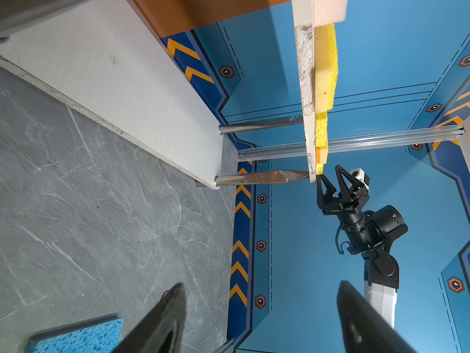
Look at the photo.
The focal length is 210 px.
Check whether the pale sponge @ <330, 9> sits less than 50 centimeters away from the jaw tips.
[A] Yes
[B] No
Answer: A
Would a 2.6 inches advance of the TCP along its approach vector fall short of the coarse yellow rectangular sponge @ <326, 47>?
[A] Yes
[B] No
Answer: A
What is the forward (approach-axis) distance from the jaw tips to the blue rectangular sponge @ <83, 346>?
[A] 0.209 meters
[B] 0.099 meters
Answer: B
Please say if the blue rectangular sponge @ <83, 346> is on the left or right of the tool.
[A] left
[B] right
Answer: A
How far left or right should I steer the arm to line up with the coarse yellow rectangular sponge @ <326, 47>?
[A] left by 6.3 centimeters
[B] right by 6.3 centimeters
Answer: B
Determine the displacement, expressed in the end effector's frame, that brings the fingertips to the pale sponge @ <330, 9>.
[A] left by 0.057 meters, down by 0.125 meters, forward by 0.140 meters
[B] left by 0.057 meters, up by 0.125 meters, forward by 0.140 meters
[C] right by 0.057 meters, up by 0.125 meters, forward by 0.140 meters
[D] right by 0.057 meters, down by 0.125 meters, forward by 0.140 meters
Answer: C
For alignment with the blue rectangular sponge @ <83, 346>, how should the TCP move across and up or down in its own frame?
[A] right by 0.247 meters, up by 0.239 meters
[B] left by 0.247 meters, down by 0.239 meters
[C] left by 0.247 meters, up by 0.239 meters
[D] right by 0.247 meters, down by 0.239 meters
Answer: B
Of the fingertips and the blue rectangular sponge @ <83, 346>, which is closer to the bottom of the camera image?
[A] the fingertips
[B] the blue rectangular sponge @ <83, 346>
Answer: B
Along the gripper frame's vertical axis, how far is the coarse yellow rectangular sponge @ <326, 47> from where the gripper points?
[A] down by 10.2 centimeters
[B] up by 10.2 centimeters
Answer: B
